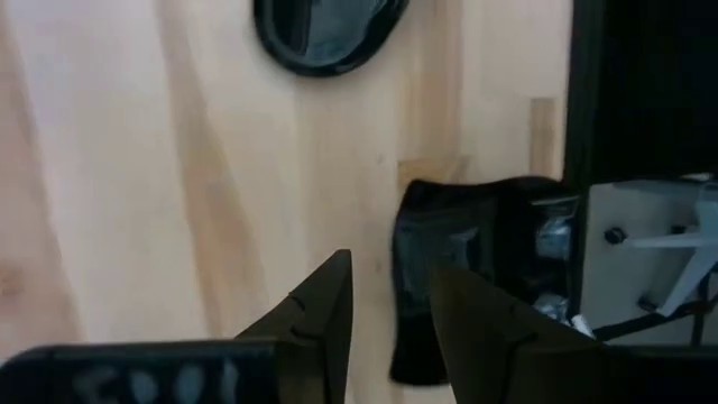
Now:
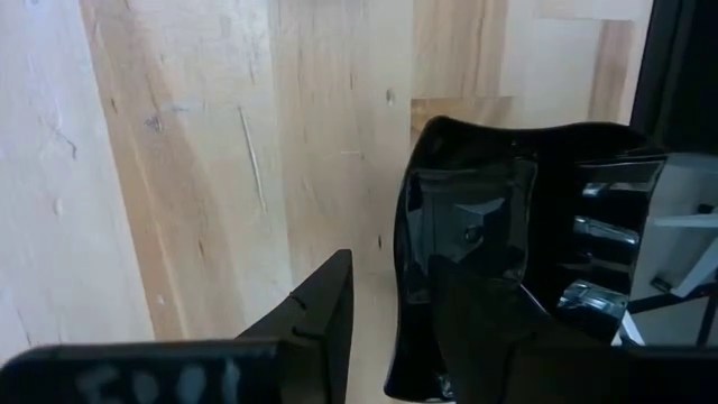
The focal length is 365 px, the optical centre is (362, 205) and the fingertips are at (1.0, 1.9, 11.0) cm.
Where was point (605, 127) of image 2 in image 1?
[536, 178]
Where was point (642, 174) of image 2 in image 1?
[567, 209]
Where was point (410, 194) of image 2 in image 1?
[400, 232]
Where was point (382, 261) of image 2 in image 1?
[381, 282]
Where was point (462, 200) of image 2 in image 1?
[443, 232]
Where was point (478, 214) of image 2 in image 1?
[460, 240]
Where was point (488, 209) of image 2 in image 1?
[467, 236]
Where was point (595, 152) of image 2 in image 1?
[535, 194]
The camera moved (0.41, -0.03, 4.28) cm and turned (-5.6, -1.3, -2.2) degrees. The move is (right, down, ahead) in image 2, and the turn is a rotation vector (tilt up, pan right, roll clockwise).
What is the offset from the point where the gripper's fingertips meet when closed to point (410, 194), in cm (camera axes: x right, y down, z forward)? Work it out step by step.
Match in image 1: (400, 232)
Lens distortion: small
With the camera's turn undone = (400, 232) rotated by (5.6, 1.3, 2.2) degrees = (408, 198)
Shift in y = 198 - 194 = 4 px, too small to triangulate
Depth by eye ≈ 10.2 cm
Right of the camera = (x - centre x) * depth / focal length = (410 - 362) * 10.2 / 365 = 1.3 cm
Down from the camera = (y - centre y) * depth / focal length = (194 - 205) * 10.2 / 365 = -0.3 cm
Offset = (right, down, depth) - fingertips = (1.3, -0.3, 10.2) - (1.0, 1.9, 11.0) = (0.3, -2.2, -0.8) cm
Between the fingers? no
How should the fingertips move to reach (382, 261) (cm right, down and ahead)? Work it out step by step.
Match in image 1: (381, 282)
Lens distortion: small
With the camera's turn undone = (381, 282) rotated by (5.6, 1.3, 2.2) degrees = (387, 246)
Shift in y = 246 - 261 = -15 px
Pixels from centre = 246 - 205 = 41 px
Depth = (focal length * move down - pixels from centre * move ahead) / shift = (365 * (-0.03) - 41 * 4.28) / (-15) = (-10.95 - 175.48) / (-15) = -186.43 / (-15) = 12.4 cm
Right of the camera = (x - centre x) * depth / focal length = (382 - 362) * 12.4 / 365 = 0.7 cm
Down from the camera = (y - centre y) * depth / focal length = (261 - 205) * 12.4 / 365 = 1.9 cm
Offset = (right, down, depth) - fingertips = (0.7, 1.9, 12.4) - (1.0, 1.9, 11.0) = (-0.3, 0.0, 1.4) cm
Between the fingers? maybe
